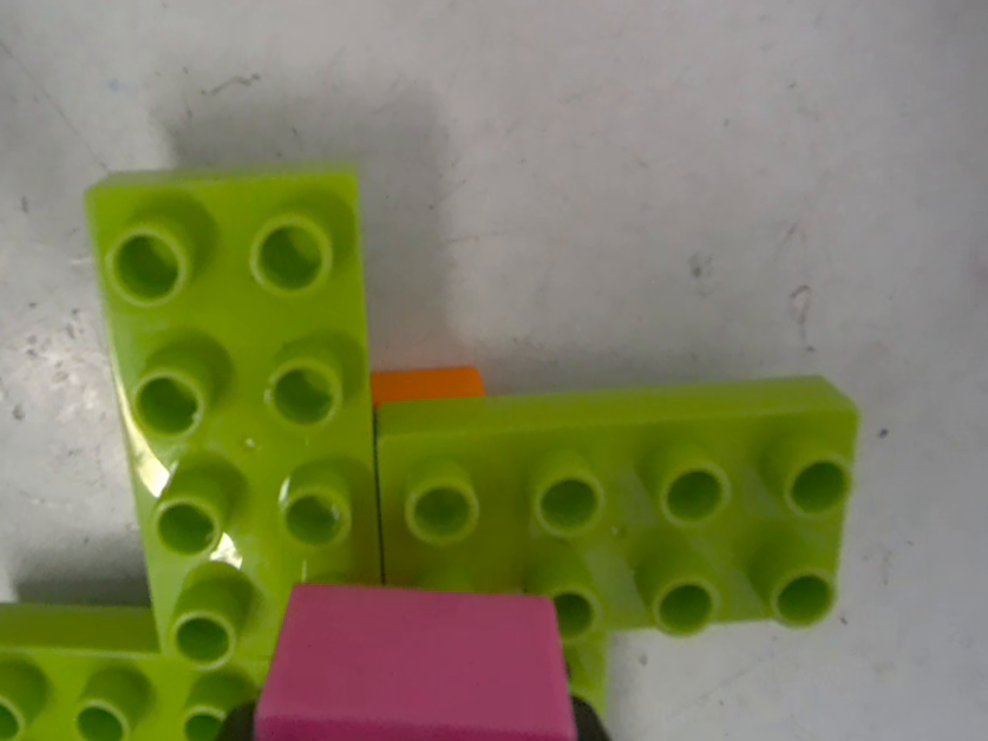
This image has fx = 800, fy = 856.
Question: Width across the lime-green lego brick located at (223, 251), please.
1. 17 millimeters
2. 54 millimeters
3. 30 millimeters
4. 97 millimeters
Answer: 3.

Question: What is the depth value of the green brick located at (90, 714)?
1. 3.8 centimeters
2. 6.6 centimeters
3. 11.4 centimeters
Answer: 3.

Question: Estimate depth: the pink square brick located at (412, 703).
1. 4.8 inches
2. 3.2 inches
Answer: 2.

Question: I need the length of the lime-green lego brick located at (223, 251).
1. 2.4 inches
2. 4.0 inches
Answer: 1.

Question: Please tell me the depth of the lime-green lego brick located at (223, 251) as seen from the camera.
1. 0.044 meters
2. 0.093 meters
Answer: 2.

